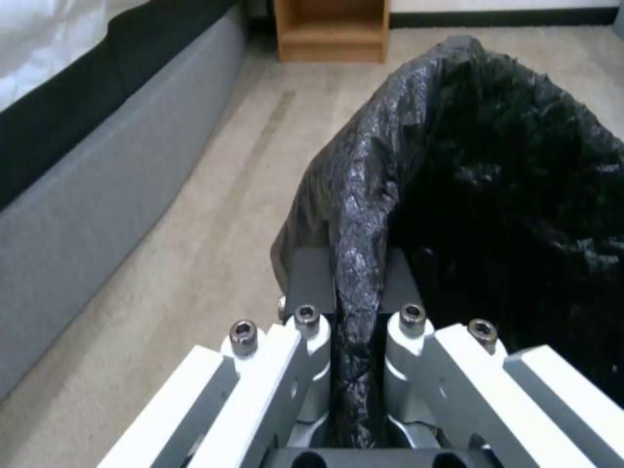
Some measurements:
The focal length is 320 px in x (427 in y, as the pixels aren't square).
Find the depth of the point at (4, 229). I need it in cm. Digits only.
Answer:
42.2
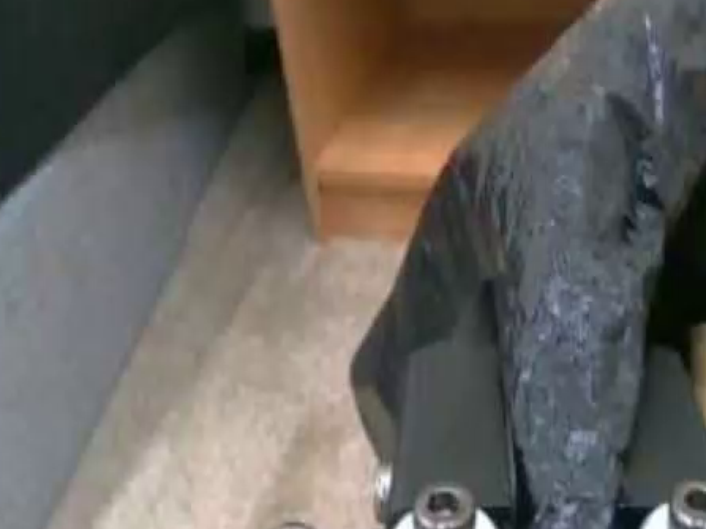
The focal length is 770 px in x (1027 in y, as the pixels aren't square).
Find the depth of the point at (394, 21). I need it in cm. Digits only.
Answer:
97.5
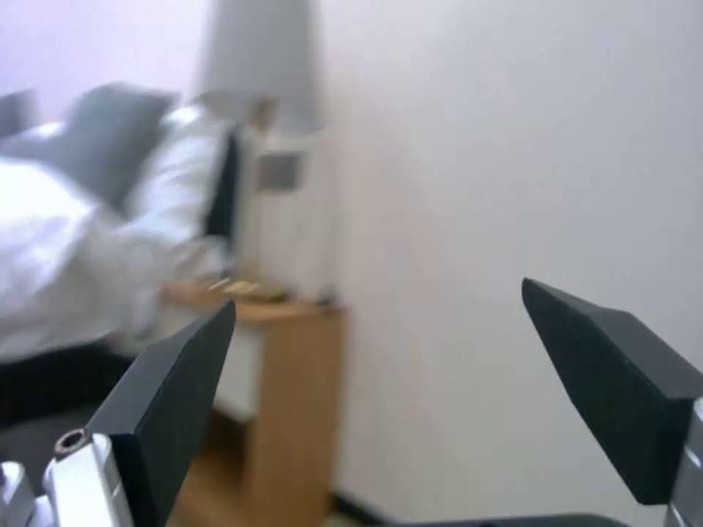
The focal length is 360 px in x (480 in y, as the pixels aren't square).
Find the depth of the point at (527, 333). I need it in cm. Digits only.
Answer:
76.4
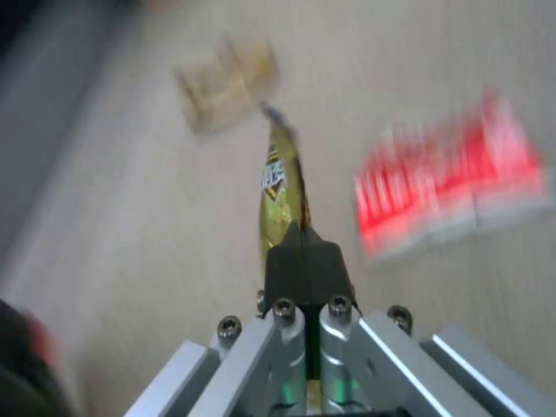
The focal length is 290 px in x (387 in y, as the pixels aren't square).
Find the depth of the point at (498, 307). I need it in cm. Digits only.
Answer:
24.3
